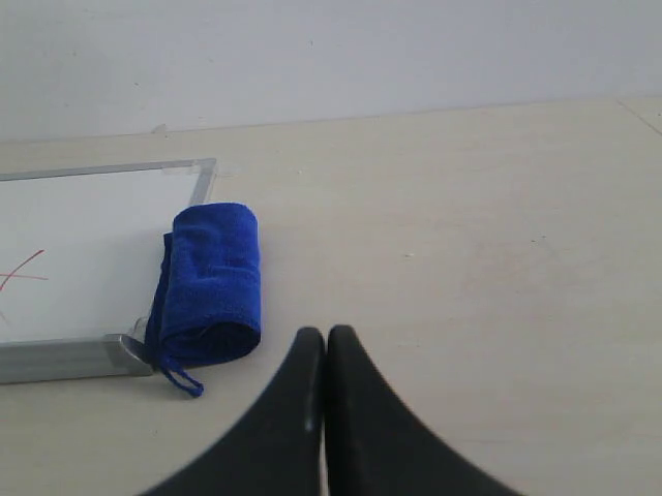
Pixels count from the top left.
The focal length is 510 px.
distance from camera to the spot at pixel x=640, y=306? Reply in plain English.
Relative to the camera, the spot at pixel x=640, y=306 sits at a depth of 36.4 cm.

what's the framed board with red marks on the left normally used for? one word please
writing

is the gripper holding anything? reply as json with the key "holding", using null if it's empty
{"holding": null}

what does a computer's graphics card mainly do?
it renders the images and video that get shown on the screen.

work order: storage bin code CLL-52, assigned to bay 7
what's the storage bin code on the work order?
the storage bin code is CLL-52.

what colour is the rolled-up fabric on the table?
it's dark blue.

